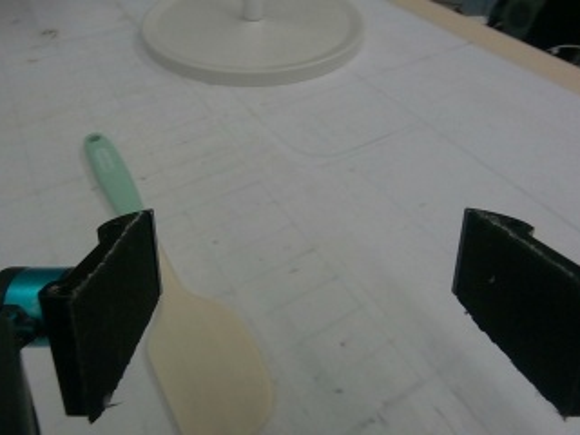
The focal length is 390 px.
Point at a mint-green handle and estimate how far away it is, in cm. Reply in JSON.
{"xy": [107, 165], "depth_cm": 24.4}
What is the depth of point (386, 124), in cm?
27.5
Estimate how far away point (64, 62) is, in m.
0.337
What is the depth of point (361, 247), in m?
0.203
